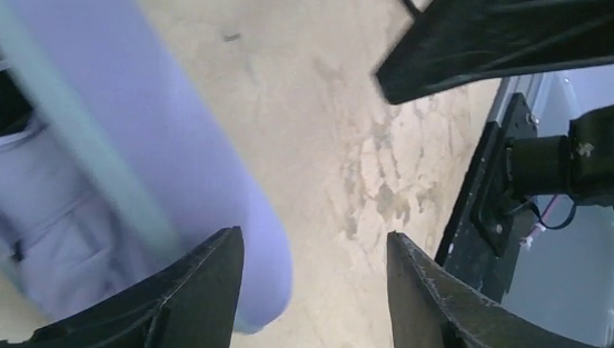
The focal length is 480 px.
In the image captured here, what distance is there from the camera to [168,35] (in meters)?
0.242

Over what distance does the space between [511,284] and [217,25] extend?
0.420 m

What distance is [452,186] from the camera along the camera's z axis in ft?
1.461

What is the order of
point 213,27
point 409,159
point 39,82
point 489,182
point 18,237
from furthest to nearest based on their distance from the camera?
point 489,182 > point 409,159 > point 213,27 > point 18,237 > point 39,82

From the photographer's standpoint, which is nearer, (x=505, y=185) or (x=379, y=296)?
(x=379, y=296)

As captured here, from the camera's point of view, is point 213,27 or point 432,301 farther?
point 213,27

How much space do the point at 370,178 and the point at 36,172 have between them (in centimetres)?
24.3

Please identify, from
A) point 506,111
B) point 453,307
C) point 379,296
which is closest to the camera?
point 453,307

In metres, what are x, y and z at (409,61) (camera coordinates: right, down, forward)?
(0.027, -0.029, 0.122)

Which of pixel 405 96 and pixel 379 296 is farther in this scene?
pixel 379 296

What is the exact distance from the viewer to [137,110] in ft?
0.487

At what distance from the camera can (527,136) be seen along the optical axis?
21.72 inches

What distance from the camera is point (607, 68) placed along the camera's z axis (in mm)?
682

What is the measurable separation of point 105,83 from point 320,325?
0.219 m

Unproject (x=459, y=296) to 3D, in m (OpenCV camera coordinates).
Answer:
(0.030, 0.024, 0.091)

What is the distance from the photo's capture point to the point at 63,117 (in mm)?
133

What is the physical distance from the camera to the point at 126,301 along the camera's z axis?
0.090 m

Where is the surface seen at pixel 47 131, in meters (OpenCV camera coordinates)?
(-0.078, -0.013, 0.149)

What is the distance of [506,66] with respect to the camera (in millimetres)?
125

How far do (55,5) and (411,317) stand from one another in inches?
4.83

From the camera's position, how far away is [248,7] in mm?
280

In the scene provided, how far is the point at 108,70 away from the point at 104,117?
15 millimetres

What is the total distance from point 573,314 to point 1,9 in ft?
2.410
